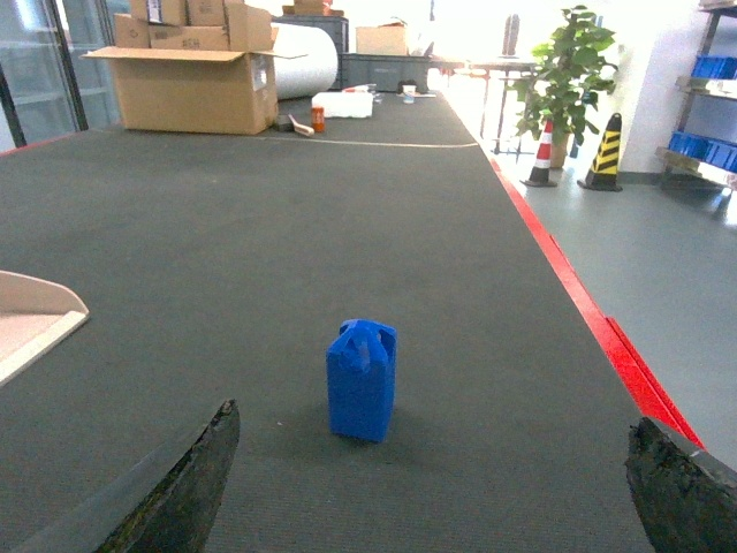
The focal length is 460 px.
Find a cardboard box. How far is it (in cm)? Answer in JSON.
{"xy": [131, 31], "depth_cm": 139.3}
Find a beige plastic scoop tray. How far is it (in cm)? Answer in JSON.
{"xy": [42, 311], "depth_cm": 50.4}
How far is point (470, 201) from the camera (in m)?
0.942
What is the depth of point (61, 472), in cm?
33.0
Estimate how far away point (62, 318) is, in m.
0.492
